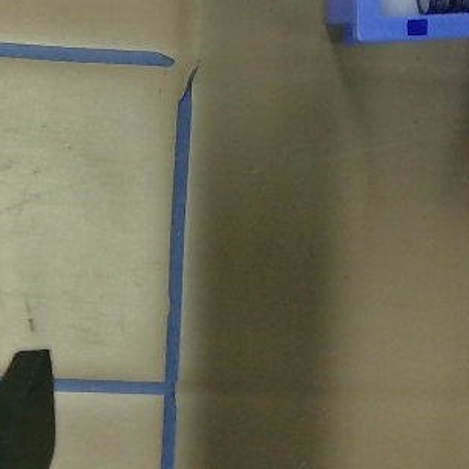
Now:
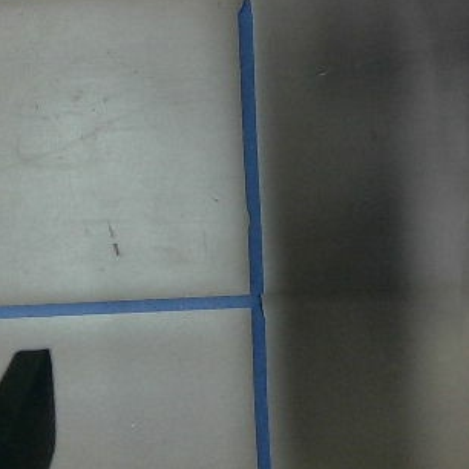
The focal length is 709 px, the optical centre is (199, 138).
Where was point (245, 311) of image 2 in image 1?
[158, 398]
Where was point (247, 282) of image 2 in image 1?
[162, 369]
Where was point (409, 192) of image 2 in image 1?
[329, 295]
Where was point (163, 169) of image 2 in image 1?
[87, 248]
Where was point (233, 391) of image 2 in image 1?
out of view
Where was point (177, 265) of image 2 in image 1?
[90, 346]
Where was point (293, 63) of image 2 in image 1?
[228, 157]
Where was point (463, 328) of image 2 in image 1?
[368, 433]
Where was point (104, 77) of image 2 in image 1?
[38, 150]
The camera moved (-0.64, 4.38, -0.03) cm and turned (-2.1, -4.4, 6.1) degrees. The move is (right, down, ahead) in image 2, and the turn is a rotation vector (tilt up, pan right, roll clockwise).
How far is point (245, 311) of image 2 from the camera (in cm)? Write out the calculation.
Match in image 1: (158, 398)
Lens distortion: small
Without the rotation = (158, 398) rotated by (2.1, 4.4, -6.1) degrees = (239, 369)
Disparity in y = 369 − 311 = 58 px
Pixels from centre = 369 − 138 = 231 px
Depth = (focal length × move down − pixels from centre × move ahead) / disparity = (709 × 4.38 − 231 × (-0.03)) / 58 = (3105.42 − (-6.93)) / 58 = 3112.35 / 58 = 53.7 cm
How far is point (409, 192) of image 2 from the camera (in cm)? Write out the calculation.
Match in image 1: (329, 295)
Lens distortion: small
Without the rotation = (329, 295) rotated by (2.1, 4.4, -6.1) degrees = (400, 253)
Disparity in y = 253 − 192 = 61 px
Pixels from centre = 253 − 138 = 115 px
Depth = (focal length × move down − pixels from centre × move ahead) / disparity = (709 × 4.38 − 115 × (-0.03)) / 61 = (3105.42 − (-3.45)) / 61 = 3108.87 / 61 = 51.0 cm
